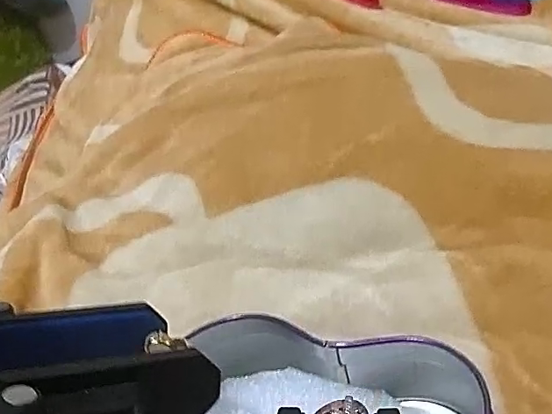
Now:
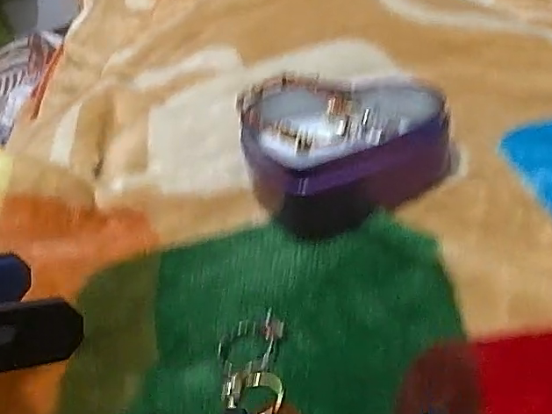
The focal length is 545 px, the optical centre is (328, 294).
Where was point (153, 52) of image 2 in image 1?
[105, 163]
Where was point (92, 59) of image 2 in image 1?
[78, 128]
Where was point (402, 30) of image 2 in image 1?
[443, 162]
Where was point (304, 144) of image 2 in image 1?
out of view
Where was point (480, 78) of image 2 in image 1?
out of view
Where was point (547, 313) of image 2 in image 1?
out of view
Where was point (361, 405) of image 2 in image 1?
out of view
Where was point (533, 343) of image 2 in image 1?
out of view
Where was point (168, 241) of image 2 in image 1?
out of view
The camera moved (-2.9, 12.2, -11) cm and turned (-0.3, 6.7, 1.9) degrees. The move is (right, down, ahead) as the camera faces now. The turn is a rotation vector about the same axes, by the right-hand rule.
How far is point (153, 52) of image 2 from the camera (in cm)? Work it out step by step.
Same point in image 1: (105, 163)
Lens distortion: too large to triangulate
Depth ~ 39.6 cm
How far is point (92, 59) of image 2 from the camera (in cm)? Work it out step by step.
Same point in image 1: (78, 128)
Lens distortion: too large to triangulate
Depth ~ 55.9 cm
